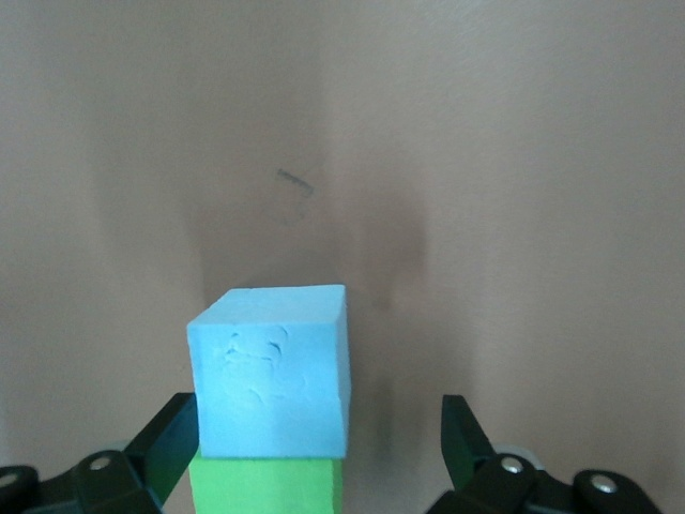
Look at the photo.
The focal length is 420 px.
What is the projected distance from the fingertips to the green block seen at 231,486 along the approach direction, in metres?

0.006

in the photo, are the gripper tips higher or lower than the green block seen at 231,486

Higher.

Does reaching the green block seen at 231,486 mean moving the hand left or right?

left

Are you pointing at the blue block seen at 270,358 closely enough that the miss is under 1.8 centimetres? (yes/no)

No.

